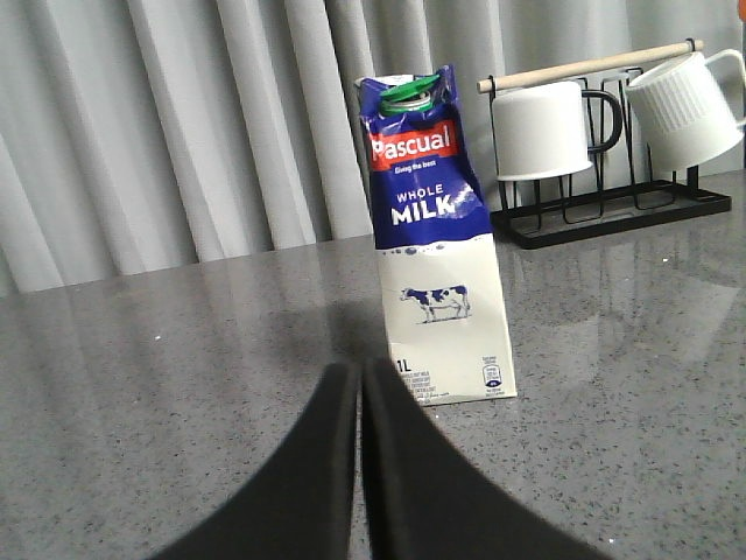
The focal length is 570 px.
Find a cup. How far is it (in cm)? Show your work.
Position in the image: (688, 121)
Edges: (677, 57), (716, 155)
Size in the image = sqrt((716 - 677)^2 + (155 - 57)^2) = 105 px
Physical size: about 10.5 cm
Depth = focal length * physical size / size in the image = 570 * 10.5 / 105 = 57.0 cm
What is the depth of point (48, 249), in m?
0.780
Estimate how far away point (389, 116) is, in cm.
31.1
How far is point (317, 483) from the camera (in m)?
0.072
